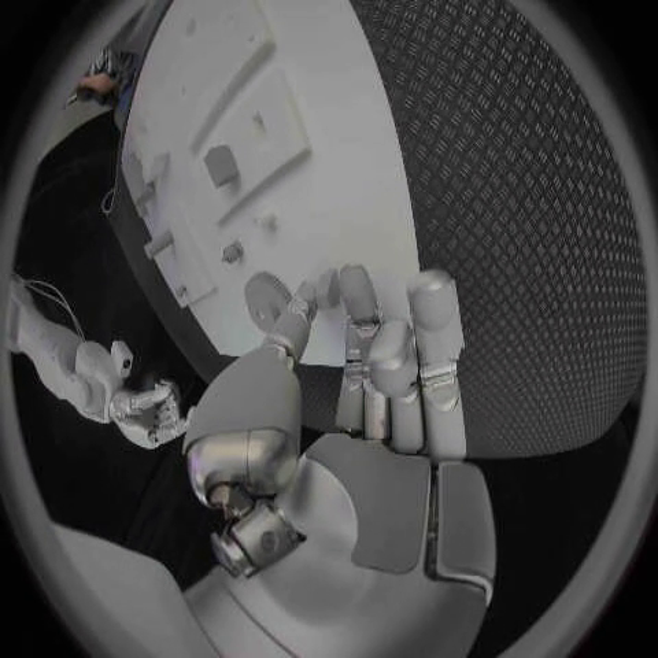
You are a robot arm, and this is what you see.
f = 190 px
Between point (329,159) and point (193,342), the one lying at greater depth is point (193,342).
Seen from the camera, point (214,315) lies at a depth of 26 centimeters.
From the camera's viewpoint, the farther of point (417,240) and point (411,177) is point (417,240).
